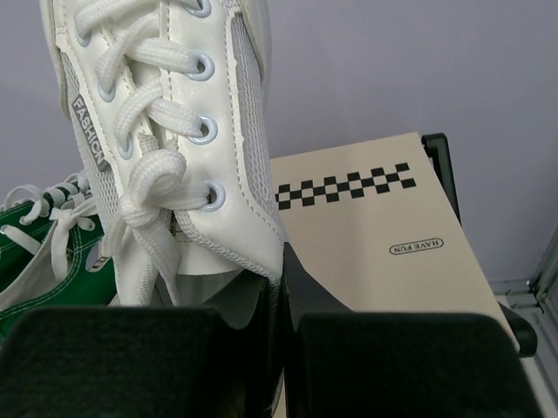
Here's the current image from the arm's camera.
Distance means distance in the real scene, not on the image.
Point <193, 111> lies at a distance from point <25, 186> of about 29.1 cm.
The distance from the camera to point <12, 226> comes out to 29.1 cm.
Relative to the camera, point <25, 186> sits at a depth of 30.2 cm.
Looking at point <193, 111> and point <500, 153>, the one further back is point <500, 153>.
